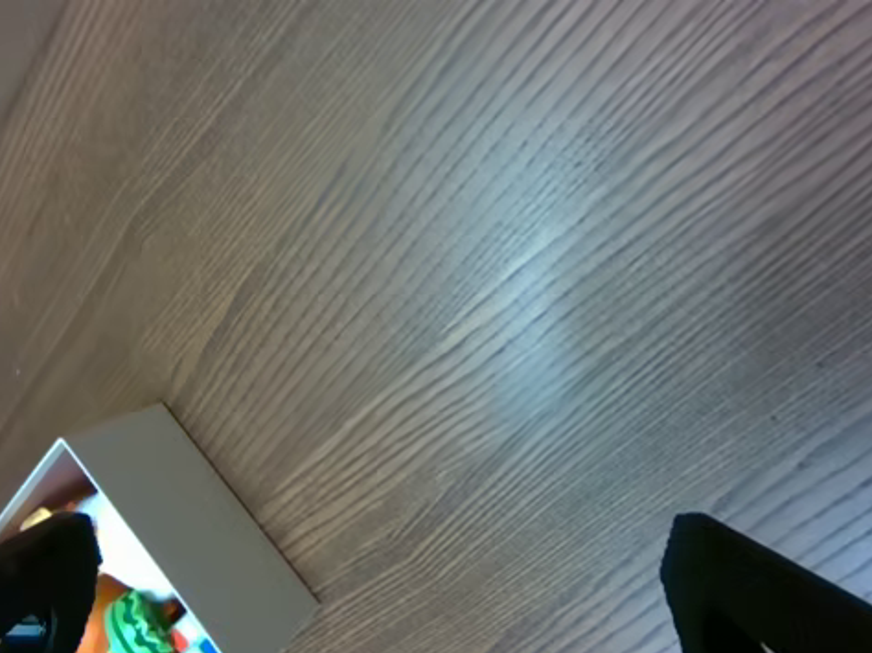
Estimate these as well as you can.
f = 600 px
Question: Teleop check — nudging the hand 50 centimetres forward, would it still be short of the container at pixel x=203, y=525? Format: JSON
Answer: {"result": false}

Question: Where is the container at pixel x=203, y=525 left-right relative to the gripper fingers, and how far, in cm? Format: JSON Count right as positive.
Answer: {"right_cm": -11.5}

